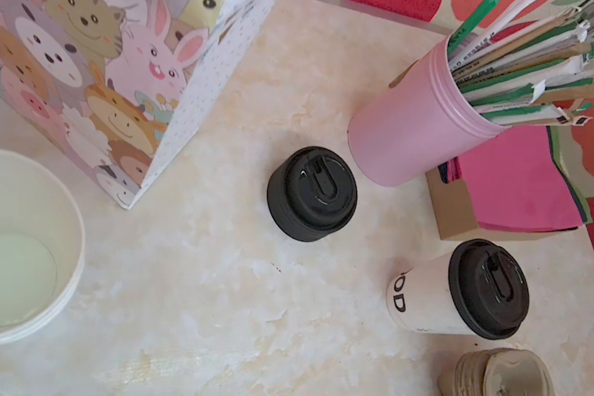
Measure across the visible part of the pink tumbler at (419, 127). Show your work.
True size ≈ 9.2 cm
Opposite edges: (394, 88), (442, 162)
Apparent size = sqrt((442 - 394)^2 + (162 - 88)^2) = 88 px
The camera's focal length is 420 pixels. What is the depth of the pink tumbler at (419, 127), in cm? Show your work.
Distance = focal length * true size / apparent size = 420 * 9.2 / 88 = 43.9 cm
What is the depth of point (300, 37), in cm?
55.0
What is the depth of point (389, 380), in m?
0.453
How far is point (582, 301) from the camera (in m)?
0.632
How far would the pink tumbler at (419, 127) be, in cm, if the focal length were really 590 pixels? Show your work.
Distance = focal length * true size / apparent size = 590 * 9.2 / 88 = 61.7 cm
